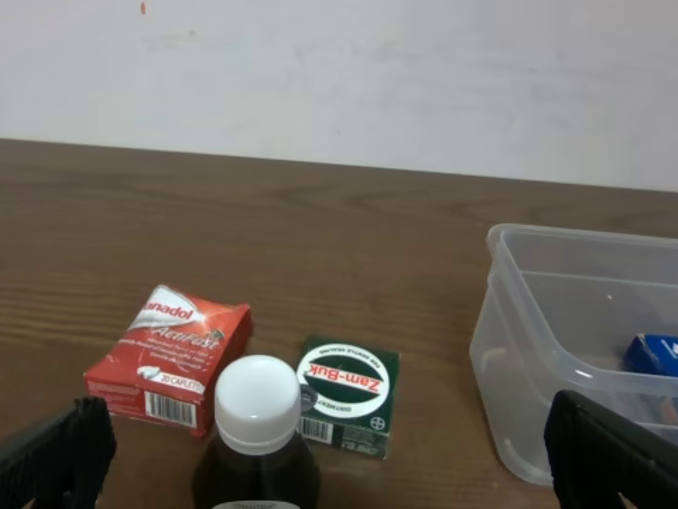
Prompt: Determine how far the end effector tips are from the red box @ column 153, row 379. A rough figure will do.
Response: approx. 7 in

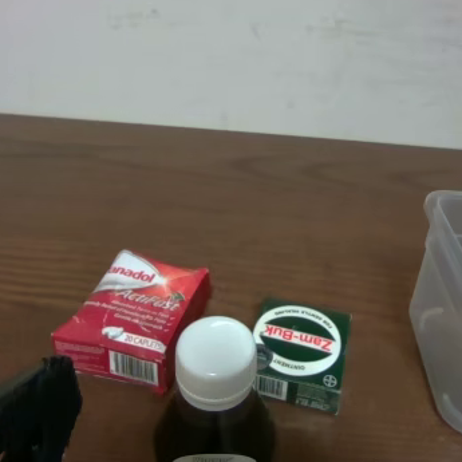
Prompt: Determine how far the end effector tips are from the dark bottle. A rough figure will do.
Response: approx. 3 in

